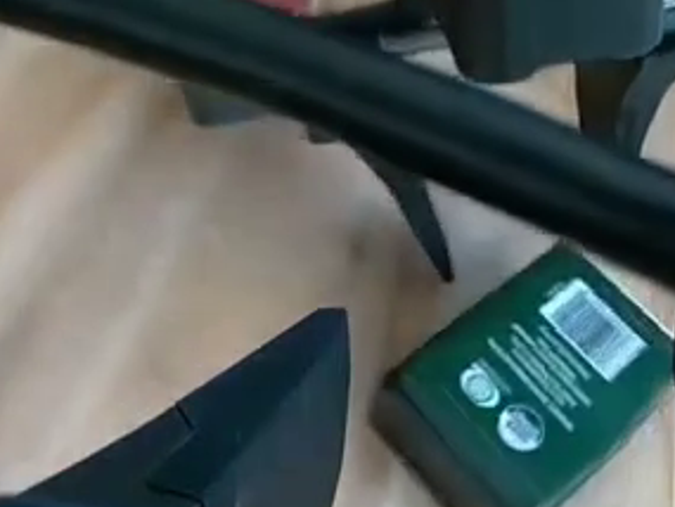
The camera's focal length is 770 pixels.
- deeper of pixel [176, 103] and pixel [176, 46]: Pixel [176, 103].
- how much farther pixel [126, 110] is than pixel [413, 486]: 74 millimeters.
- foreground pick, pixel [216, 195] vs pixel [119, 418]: Pixel [119, 418].
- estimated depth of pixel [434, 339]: 221 millimeters.
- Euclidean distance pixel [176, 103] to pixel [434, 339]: 151 millimeters.
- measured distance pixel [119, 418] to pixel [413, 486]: 88 millimeters.
